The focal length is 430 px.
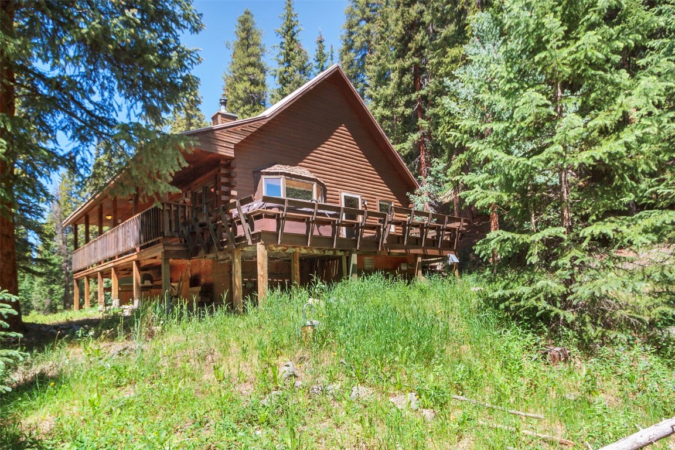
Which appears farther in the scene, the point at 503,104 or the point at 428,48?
the point at 428,48

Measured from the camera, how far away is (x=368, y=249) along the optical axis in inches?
508

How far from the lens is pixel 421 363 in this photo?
5.98m

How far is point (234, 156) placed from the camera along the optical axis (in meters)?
13.1

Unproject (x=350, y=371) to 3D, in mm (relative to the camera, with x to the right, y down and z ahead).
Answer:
(164, 1914, 5672)

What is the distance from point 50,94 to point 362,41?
30488 mm

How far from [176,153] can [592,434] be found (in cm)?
815

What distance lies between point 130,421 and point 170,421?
19.2 inches

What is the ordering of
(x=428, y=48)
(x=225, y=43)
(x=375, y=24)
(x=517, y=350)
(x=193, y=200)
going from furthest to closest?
(x=225, y=43), (x=375, y=24), (x=428, y=48), (x=193, y=200), (x=517, y=350)

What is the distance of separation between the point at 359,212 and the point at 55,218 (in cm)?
4509

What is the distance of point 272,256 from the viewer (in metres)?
14.5

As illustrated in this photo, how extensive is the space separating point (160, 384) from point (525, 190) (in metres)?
6.53

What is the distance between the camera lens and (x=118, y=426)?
4.72 m

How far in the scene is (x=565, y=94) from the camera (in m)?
7.46

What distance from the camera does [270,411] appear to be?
4934mm

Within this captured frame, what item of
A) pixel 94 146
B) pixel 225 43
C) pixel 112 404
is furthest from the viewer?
pixel 225 43

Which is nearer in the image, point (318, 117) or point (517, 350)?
point (517, 350)

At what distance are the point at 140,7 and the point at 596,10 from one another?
880cm

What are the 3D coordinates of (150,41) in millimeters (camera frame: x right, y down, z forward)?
(-3851, -3779, 8945)

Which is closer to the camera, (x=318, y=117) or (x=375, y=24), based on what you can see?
(x=318, y=117)

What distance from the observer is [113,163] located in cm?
921

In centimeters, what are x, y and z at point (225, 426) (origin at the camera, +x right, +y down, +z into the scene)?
(-121, 218, 469)

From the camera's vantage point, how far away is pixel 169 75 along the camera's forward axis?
9609 millimetres
